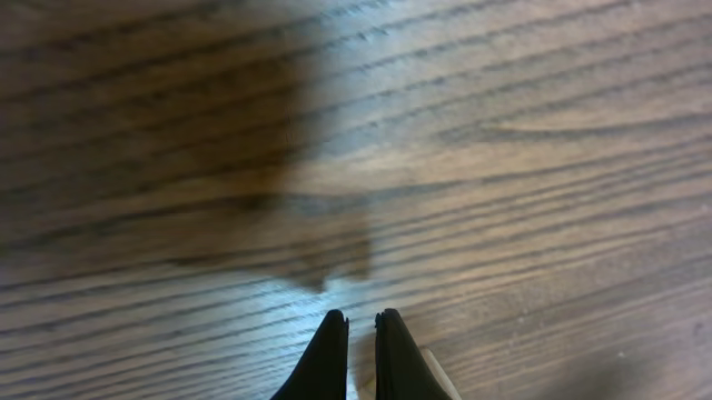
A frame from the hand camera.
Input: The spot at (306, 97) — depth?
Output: The spot at (306, 97) sits about 0.083 metres away.
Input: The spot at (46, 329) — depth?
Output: The spot at (46, 329) sits about 0.089 metres away.
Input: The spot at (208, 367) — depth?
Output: The spot at (208, 367) sits about 0.106 metres away.
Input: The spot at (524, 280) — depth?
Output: The spot at (524, 280) sits about 0.126 metres away.
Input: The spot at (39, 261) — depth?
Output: The spot at (39, 261) sits about 0.082 metres away.
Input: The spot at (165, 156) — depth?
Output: The spot at (165, 156) sits about 0.080 metres away.
